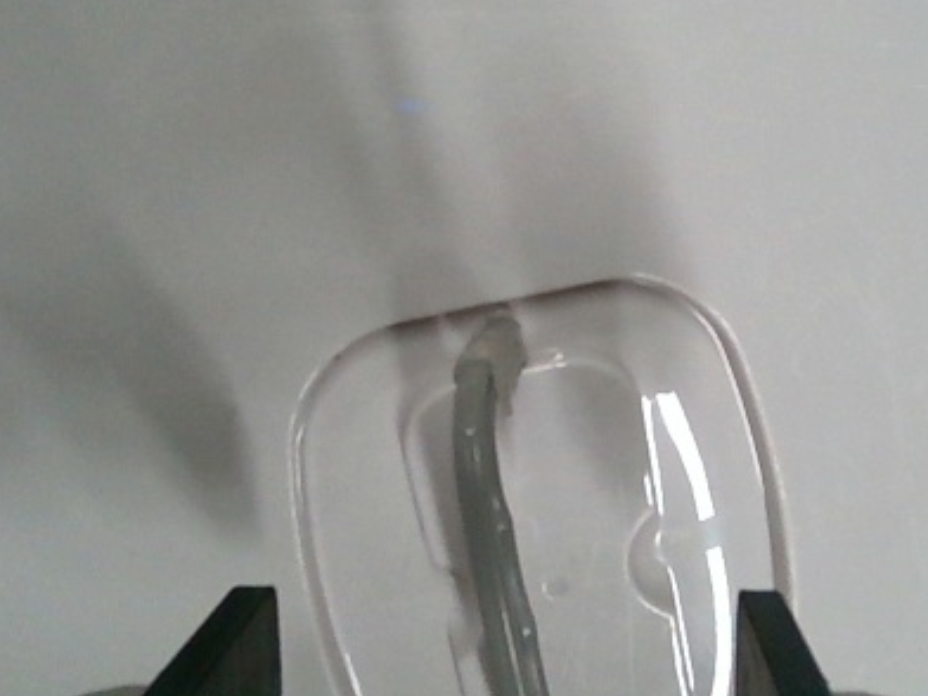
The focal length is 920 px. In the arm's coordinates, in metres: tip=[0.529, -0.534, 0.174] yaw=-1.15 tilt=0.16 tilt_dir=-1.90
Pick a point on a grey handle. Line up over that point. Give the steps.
Grey handle: pixel (493, 510)
Spot straight below the gripper: (499, 584)
Gap right in the image ≈ -0.001 m
Gap up in the image ≈ 0.017 m
Image right, in the arm's axes = (cos(yaw), sin(yaw)) = (cos(-1.15), sin(-1.15)) = (0.408, -0.913)
Image up, in the arm's axes = (-sin(yaw), cos(yaw)) = (0.913, 0.408)
Move = gap right × image right + gap up × image up = -0.001 × (0.408, -0.913) + 0.017 × (0.913, 0.408) = (0.015, 0.008) m
New position = tip + move = (0.529, -0.534) + (0.015, 0.008) = (0.544, -0.526) m
Distance to move = √(0.015² + 0.008²) = 0.017 m
Lined up to begin with (within 0.02 m)? 0.017 < 0.02, so yes
